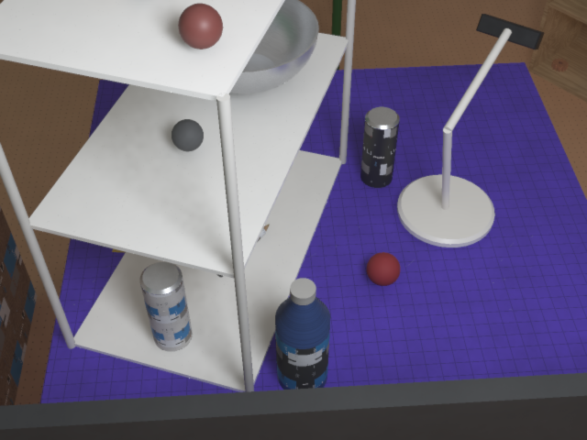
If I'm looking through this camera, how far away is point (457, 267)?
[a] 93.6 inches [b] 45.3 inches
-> b
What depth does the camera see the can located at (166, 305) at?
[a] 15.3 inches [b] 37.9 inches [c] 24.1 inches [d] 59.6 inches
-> b
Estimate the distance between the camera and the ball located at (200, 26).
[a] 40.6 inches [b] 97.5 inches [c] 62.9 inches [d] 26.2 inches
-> d
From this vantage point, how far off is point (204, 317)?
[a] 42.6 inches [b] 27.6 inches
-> a
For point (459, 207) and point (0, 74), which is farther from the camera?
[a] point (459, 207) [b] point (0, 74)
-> b
